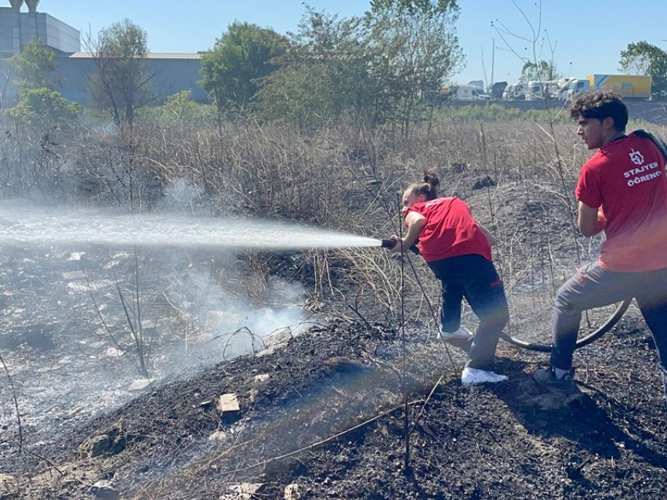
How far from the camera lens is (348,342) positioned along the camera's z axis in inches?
188

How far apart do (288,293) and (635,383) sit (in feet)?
12.8

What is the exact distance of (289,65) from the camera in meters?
17.8

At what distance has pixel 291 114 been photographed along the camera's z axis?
16367 millimetres

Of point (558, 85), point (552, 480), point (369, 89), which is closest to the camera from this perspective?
point (552, 480)

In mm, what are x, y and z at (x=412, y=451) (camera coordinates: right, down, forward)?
(379, 963, 3740)

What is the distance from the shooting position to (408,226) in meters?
4.75

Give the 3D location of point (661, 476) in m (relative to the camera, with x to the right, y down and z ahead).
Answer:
(1.56, 1.08, 3.71)

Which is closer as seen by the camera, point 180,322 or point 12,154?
point 180,322

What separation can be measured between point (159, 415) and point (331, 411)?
103 cm

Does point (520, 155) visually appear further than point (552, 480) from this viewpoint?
Yes

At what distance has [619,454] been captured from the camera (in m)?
3.84

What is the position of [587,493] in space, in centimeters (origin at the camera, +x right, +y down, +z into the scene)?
(117, 112, 360)

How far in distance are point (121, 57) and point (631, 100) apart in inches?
771

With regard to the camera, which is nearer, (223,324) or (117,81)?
(223,324)

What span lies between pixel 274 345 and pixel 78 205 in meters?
5.26

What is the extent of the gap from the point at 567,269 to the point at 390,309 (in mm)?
2462

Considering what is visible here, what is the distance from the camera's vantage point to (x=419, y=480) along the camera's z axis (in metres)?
3.58

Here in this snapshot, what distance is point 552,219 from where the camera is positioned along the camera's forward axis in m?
9.44

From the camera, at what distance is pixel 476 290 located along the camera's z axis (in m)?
4.60

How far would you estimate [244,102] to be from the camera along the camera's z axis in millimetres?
19651

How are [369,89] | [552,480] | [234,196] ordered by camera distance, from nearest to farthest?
1. [552,480]
2. [234,196]
3. [369,89]

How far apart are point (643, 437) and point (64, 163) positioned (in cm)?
917
